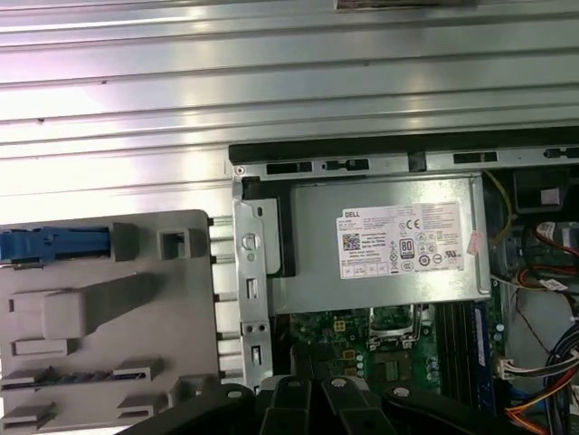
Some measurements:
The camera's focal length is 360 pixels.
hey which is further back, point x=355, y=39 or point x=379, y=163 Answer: Point x=355, y=39
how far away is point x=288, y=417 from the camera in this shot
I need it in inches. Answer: 3.6 inches
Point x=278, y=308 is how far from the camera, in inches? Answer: 8.5 inches
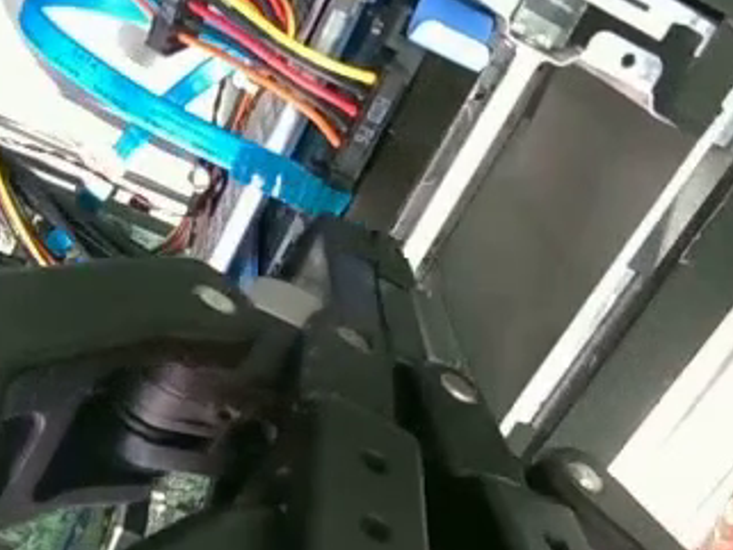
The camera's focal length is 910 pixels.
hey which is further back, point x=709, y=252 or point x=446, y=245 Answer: Point x=446, y=245
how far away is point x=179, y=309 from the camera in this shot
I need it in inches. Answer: 4.2 inches
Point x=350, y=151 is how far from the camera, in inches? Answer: 7.6 inches
